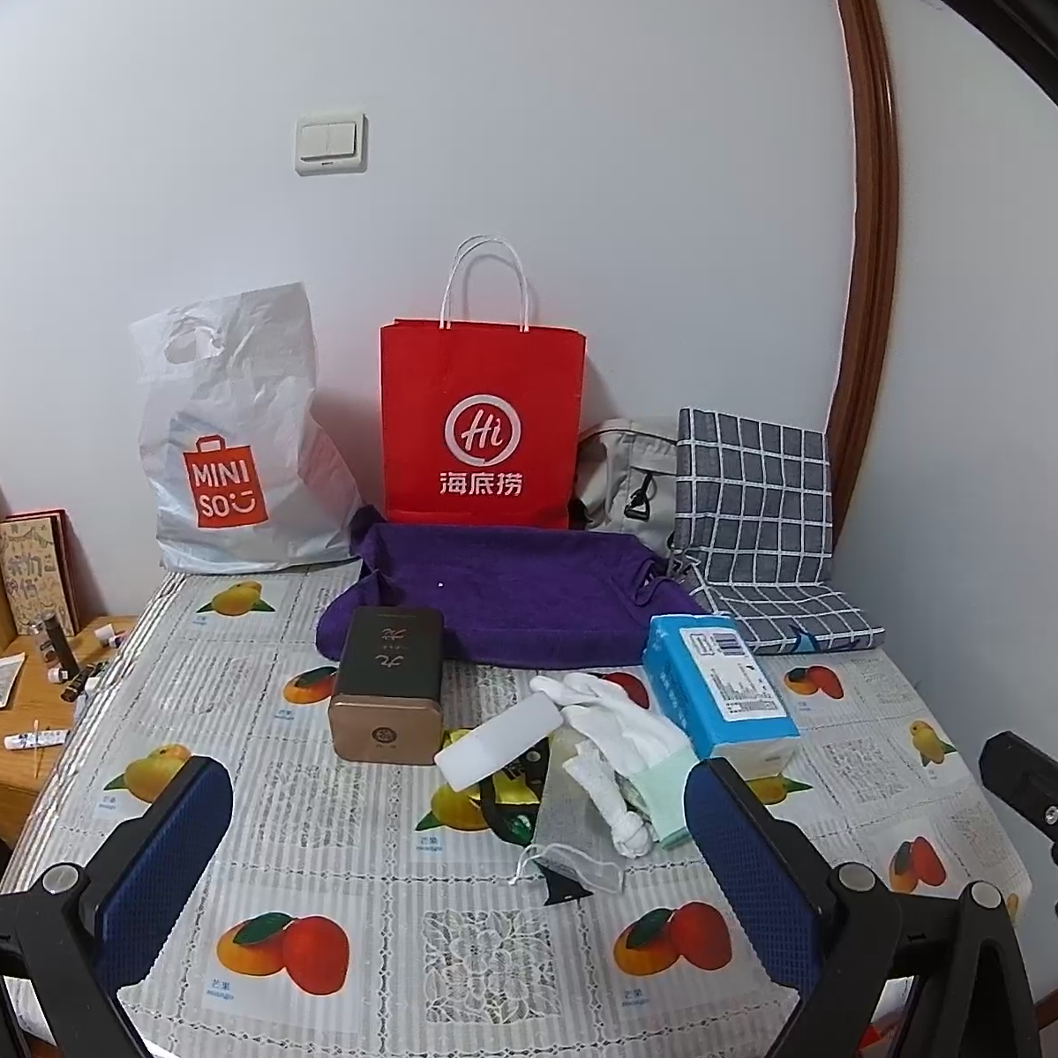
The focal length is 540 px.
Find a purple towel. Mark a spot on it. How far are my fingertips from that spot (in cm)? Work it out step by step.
Where the fingertips would meet: at (457, 748), depth ≈ 13.1 cm
Purple towel: at (524, 596), depth ≈ 59.2 cm
Forward = object depth − fingertip depth = 59.2 − 13.1 = 46.1 cm
Right of the fingertips ≈ 7.2 cm
Down from the fingertips ≈ -4.6 cm
Distance = √(forward² + right² + down²) = √(46.1² + 7.2² + (-4.6)²) = 46.9 cm
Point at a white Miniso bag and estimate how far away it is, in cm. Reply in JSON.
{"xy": [255, 489], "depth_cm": 52.3}
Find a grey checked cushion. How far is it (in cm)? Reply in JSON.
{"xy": [750, 485], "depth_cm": 58.9}
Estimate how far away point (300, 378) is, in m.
0.49
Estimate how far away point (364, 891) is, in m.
0.31
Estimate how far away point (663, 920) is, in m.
0.29
